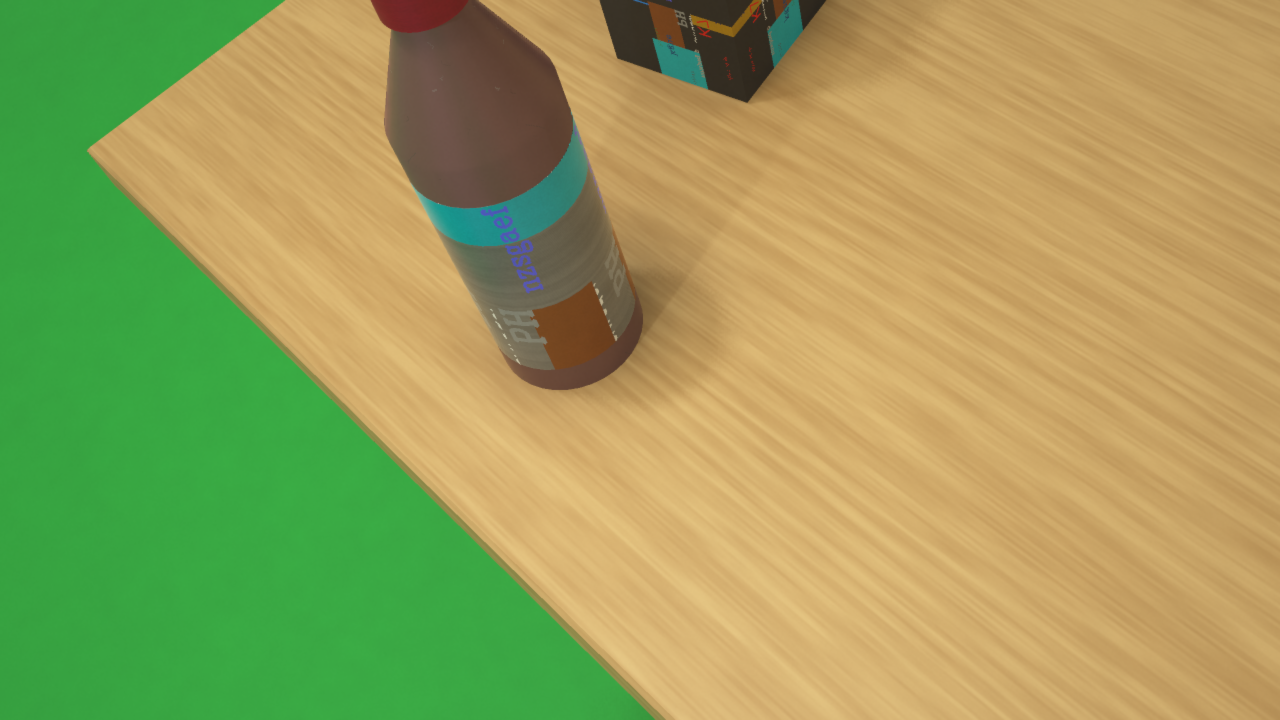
What depth does the camera see the spot at (83, 98) at? About 220.2 centimeters.
Is the distance from the camera to the spot at (526, 461) smaller than the distance from the camera to the spot at (547, 80)? No.
How big is the depth gap between the spot at (159, 478) and the spot at (550, 573)? About 125.2 centimeters.
How far do you reckon the spot at (550, 573) is from the spot at (1072, 142)? About 27.0 centimeters.
Find the distance between the spot at (1072, 142) and the camera. About 54.9 centimeters.
Depth of the spot at (2, 201) from the viewer? About 210.5 centimeters.
Say how far the spot at (159, 478) is from the spot at (2, 201). About 65.2 centimeters.
